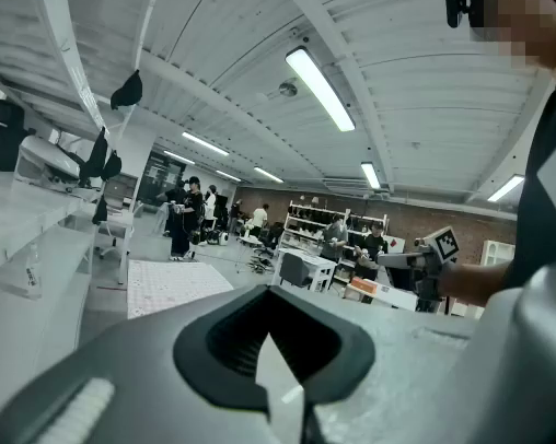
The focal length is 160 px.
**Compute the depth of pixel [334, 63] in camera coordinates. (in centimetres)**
Somewhere near 104.0 cm.

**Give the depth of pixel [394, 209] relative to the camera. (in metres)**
Pixel [394, 209] sits about 3.683 m away.

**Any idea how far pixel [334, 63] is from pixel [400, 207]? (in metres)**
Approximately 3.740 m.

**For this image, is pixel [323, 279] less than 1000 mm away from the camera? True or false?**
false

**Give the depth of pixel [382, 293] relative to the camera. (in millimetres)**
Looks like 1551 mm.

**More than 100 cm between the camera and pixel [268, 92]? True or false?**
true

